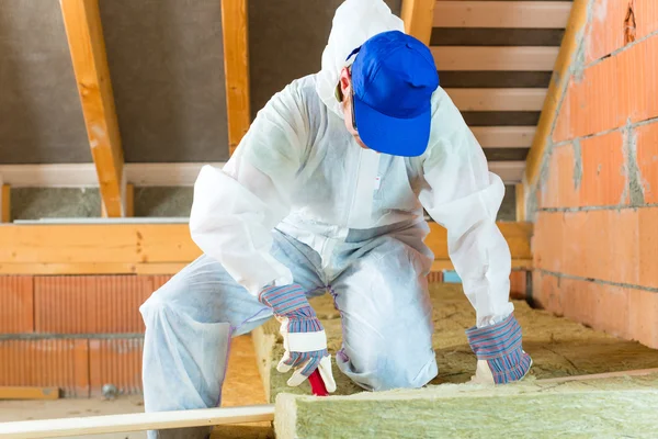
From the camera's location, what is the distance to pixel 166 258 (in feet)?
11.5

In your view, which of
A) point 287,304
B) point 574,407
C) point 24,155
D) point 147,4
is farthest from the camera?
point 24,155

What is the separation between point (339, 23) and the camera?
6.05 feet

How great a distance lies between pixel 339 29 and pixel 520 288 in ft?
7.39

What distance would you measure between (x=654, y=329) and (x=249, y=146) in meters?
1.60

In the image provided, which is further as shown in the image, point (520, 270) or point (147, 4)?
point (520, 270)

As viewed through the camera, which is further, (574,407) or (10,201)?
(10,201)

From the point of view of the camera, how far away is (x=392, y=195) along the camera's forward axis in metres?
2.03

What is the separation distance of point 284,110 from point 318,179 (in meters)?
0.23

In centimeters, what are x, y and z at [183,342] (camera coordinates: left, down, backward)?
(37, 32, -184)

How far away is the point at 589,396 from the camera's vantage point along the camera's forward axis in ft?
4.72

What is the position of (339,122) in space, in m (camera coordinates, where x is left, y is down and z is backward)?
(-0.03, -0.26, -1.94)

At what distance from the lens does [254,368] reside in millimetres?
3150

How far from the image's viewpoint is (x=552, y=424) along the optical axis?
1329 mm

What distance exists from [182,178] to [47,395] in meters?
1.28

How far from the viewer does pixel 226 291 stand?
1965 mm

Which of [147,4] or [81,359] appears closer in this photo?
[147,4]

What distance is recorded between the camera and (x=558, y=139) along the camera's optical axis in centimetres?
331

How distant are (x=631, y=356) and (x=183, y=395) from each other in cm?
148

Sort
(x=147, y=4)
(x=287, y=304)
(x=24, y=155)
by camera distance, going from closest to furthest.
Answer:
(x=287, y=304) → (x=147, y=4) → (x=24, y=155)

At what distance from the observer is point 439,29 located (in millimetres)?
3164

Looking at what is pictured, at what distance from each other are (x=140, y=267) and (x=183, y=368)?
5.98ft

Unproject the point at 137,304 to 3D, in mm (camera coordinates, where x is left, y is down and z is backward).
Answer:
(962, 427, -3617)
